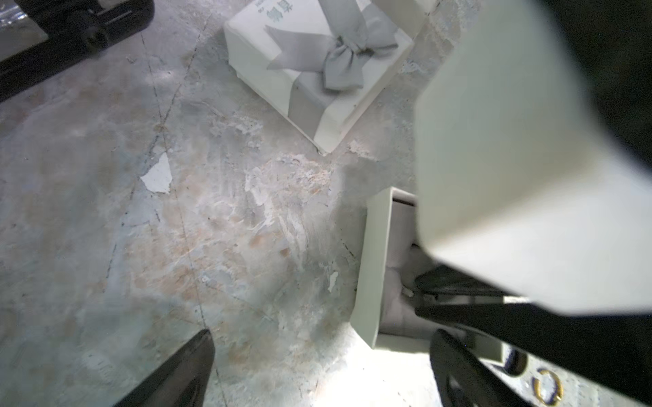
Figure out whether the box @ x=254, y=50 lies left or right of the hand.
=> To line up with the box @ x=254, y=50, the gripper must shift left.
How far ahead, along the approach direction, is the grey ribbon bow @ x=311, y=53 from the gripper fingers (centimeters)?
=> Projected onto the approach axis, the distance from the fingertips to the grey ribbon bow @ x=311, y=53 comes to 7.0 cm.
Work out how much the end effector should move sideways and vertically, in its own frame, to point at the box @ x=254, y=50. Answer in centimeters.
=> To center the box @ x=254, y=50 on the tool axis, the gripper moves 3.2 cm left and 10.2 cm up.
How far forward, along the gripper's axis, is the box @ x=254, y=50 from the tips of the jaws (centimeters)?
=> Projected onto the approach axis, the distance from the fingertips to the box @ x=254, y=50 comes to 6.7 cm.
